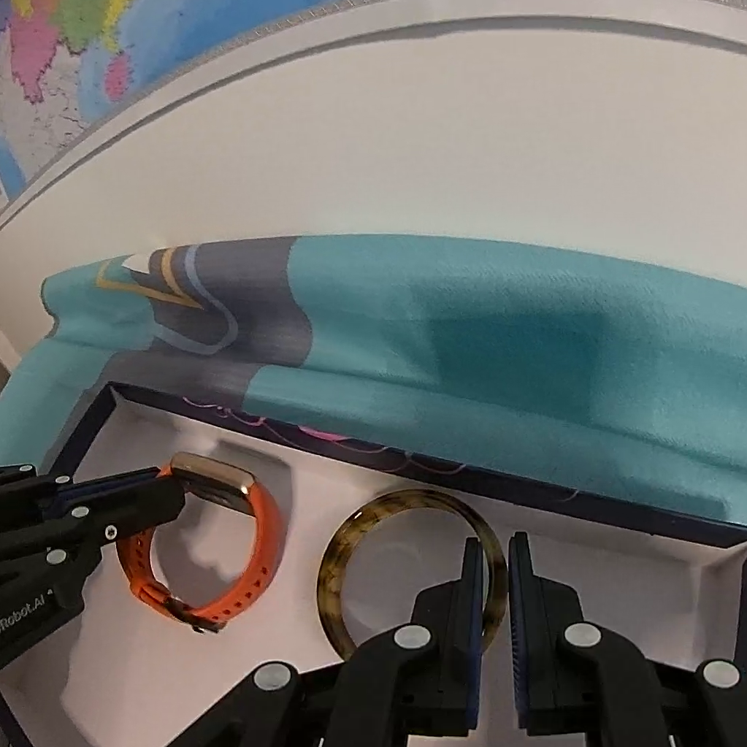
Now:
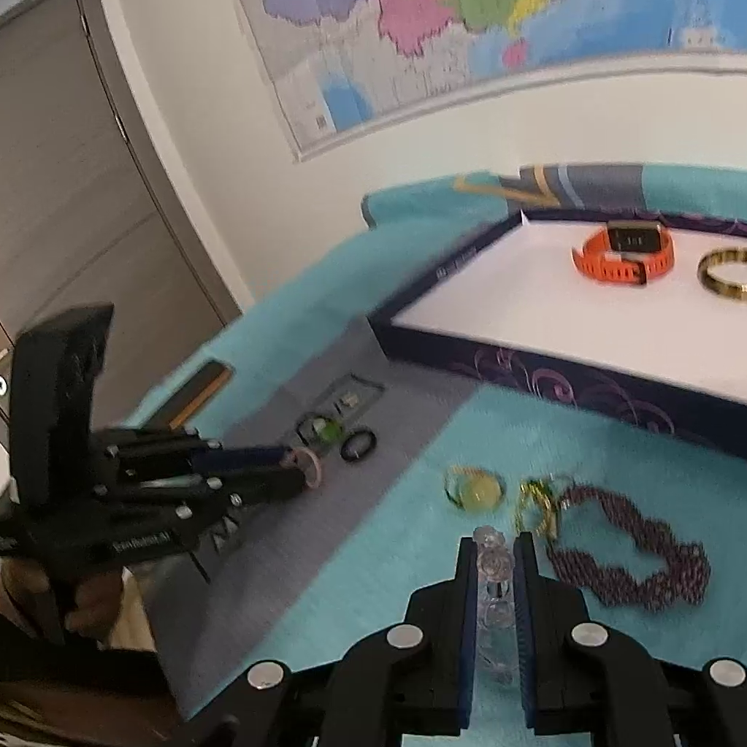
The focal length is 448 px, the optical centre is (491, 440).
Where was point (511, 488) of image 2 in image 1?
out of view
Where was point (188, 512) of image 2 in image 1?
moved
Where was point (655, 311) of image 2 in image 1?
hidden
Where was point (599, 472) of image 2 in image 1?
out of view
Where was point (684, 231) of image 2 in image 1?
[314, 456]
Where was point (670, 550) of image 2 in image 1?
out of view
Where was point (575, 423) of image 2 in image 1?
out of view
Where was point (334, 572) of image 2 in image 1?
out of view
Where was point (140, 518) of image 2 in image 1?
moved
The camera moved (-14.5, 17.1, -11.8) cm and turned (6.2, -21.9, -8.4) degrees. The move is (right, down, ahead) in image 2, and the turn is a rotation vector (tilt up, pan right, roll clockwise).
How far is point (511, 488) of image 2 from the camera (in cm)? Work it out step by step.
Match in image 1: out of view, so can't triangulate
Depth ≈ 19.2 cm
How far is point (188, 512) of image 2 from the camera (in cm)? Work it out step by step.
Match in image 1: it moved, so can't triangulate
Depth ≈ 15.9 cm
